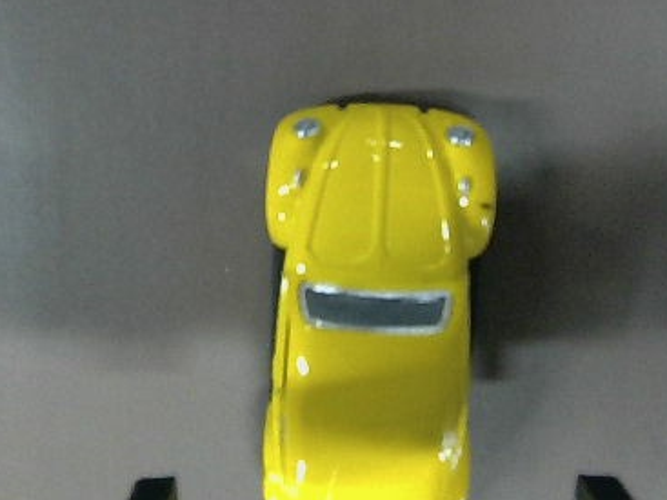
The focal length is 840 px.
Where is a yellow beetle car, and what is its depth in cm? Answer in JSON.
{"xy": [378, 202], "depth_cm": 16.9}
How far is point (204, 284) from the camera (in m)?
0.20
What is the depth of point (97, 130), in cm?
19.7
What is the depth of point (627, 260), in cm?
19.7
